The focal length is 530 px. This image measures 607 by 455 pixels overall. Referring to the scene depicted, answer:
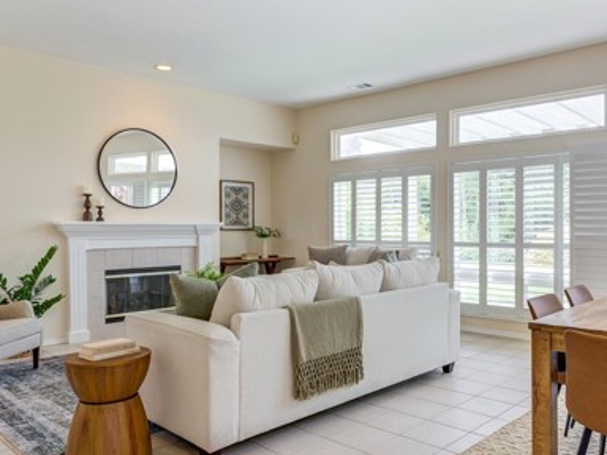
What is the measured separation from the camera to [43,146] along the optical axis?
233 inches

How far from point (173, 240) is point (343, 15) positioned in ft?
11.7

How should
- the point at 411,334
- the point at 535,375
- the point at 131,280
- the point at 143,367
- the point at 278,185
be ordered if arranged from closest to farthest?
the point at 535,375, the point at 143,367, the point at 411,334, the point at 131,280, the point at 278,185

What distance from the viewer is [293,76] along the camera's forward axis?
247 inches

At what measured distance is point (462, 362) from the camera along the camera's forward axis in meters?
4.63

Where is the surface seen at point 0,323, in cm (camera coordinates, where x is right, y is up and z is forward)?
(-238, -77, 465)

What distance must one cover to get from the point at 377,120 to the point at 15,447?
5.23m

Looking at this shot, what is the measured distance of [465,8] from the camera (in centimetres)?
412

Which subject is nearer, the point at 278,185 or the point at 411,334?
the point at 411,334

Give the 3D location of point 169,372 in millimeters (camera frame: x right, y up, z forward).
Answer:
(-734, -817, 3122)

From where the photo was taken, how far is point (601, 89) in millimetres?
4770

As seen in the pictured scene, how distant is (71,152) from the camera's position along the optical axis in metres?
6.09

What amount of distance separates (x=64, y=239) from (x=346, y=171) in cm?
350

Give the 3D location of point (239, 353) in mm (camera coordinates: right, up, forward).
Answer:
(-330, -676, 2918)

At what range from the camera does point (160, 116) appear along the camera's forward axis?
22.1 feet

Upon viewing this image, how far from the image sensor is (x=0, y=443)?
11.0ft

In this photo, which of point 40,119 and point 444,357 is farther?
point 40,119

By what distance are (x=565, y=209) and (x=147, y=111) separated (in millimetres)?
4892

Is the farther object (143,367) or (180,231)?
(180,231)

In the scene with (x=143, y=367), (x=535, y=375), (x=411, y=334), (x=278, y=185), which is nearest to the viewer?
(x=535, y=375)

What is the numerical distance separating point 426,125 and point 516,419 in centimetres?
412

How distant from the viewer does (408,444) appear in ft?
9.76

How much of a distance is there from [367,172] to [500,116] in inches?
78.4
